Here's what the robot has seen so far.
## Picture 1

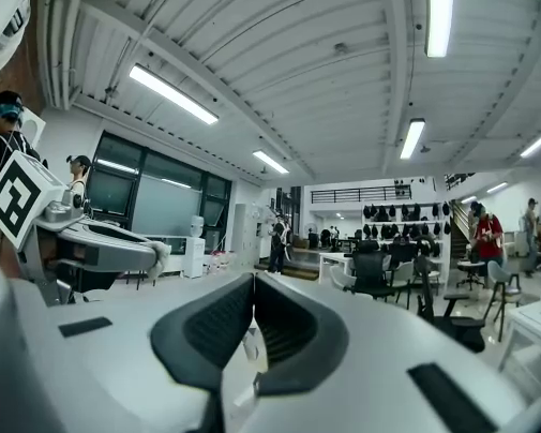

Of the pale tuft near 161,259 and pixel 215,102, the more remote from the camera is pixel 215,102.
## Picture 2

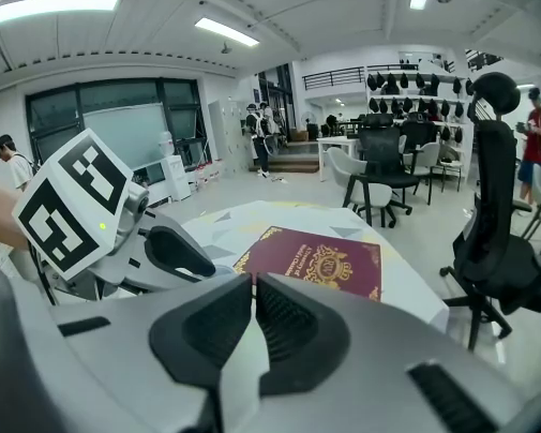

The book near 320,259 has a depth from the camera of 0.26 m.
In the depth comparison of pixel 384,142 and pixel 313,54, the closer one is pixel 384,142.
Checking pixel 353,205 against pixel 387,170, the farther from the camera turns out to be pixel 353,205.
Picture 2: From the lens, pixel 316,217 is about 0.46 m away.
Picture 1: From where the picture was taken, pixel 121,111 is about 1.73 m away.
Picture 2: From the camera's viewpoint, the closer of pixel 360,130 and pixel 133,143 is pixel 360,130.
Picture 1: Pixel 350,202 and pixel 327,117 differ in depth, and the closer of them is pixel 327,117.
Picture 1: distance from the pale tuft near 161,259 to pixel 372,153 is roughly 3.95 m
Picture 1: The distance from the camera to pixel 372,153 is 3.03 m.
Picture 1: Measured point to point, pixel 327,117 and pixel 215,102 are 1.64 m apart.
